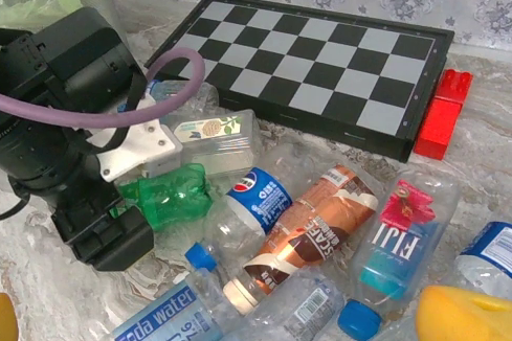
1. How much does the wrist need to advance for the fingertips to be even with the plastic bottles located at (294, 249)? No need to be exact.
Approximately 9 inches.
2. How far left/right must the TCP travel to sit in line with the plastic bottles located at (294, 249)? No need to be exact.
Right 3 inches.
